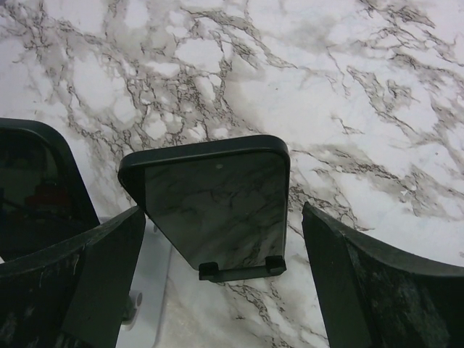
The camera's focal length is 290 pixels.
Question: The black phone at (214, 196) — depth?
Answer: 13.3 centimeters

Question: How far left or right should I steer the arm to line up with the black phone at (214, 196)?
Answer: left by 0.3 centimeters

